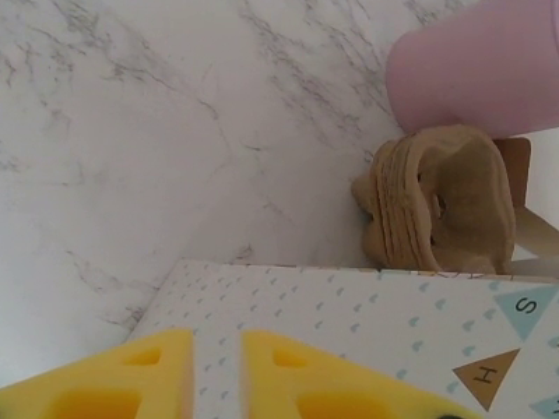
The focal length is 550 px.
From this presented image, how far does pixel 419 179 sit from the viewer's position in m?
0.41

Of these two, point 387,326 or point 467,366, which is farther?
point 387,326

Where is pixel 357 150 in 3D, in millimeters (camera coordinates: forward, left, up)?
(429, -58, 46)

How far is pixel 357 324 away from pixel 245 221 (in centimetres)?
18.2

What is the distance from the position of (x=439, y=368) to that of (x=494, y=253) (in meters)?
0.27

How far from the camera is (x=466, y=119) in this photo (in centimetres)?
42.1

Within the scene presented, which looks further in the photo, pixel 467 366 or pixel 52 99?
pixel 52 99

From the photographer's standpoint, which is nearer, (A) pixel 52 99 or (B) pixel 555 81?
(A) pixel 52 99

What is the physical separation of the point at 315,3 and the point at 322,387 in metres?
0.39

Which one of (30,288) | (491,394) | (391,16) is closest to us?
(491,394)

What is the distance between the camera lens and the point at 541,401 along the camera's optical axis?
13.0cm

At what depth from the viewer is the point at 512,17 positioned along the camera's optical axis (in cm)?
37.2

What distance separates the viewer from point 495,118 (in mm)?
408

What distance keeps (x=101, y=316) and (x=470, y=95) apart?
29.5 cm

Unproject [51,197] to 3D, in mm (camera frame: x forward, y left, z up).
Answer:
(289, 126, 6)

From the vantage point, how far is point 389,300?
0.19 meters

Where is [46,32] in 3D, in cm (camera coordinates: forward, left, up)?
(29.4, 13.3, 10.1)

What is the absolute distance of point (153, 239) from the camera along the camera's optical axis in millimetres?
323

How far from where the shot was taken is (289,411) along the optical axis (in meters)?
0.07

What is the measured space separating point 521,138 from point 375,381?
444 mm

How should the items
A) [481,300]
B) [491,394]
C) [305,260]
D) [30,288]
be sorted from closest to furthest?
1. [491,394]
2. [481,300]
3. [30,288]
4. [305,260]

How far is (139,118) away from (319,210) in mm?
149

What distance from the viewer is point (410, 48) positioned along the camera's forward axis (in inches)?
17.52
